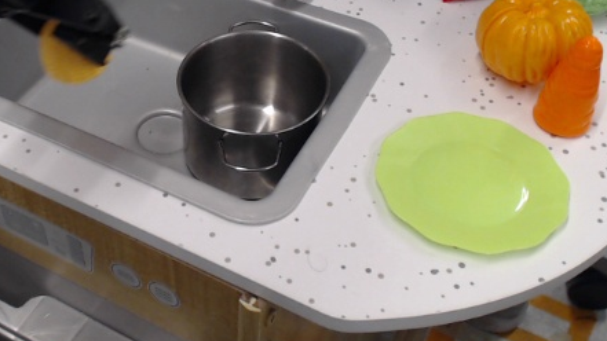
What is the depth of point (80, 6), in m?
0.391
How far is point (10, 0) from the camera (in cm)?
39.2
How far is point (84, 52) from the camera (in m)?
0.419
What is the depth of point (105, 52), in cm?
45.0
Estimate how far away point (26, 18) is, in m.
0.451
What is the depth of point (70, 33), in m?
0.406
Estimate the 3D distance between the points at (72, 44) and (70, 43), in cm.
0.2
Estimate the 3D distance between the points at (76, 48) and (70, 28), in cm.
1.3
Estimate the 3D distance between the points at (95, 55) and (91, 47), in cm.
0.9
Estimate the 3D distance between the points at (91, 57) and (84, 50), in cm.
1.2
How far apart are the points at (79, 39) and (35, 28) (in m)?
0.062
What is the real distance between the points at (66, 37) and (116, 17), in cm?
3.4
